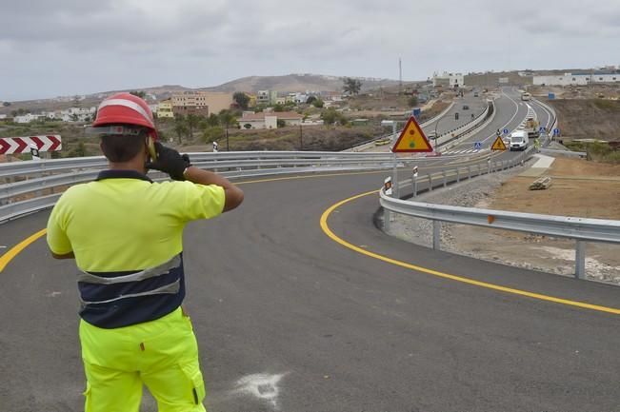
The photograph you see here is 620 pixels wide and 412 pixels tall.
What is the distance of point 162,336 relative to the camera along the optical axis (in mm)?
2467

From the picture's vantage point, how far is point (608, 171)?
1651 inches

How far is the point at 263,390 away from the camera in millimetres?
4312

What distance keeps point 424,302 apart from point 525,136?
2581 inches

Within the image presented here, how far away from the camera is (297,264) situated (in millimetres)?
8422

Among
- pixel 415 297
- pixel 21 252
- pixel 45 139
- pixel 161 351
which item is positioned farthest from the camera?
pixel 45 139

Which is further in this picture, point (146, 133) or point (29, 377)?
point (29, 377)

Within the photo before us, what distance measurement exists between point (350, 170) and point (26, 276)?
24542 millimetres

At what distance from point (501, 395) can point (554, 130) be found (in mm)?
80459

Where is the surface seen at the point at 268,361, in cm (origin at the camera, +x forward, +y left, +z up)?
(485, 34, -127)

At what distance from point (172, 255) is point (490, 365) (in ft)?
10.1

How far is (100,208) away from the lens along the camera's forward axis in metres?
2.46

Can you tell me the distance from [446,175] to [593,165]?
93.6 ft

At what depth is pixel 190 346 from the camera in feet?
8.41

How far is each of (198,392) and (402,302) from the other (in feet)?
13.9

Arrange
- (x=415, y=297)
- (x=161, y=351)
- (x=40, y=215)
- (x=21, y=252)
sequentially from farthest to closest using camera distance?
(x=40, y=215) → (x=21, y=252) → (x=415, y=297) → (x=161, y=351)

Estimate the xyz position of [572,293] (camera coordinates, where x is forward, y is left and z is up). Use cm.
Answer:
(681, -303, -101)

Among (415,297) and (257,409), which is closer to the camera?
(257,409)

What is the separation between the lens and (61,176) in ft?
49.2

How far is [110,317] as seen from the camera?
2457 millimetres

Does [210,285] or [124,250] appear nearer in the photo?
[124,250]

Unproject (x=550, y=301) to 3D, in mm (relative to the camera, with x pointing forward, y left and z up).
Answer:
(6496, -2652, -1048)

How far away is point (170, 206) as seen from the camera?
2490 mm
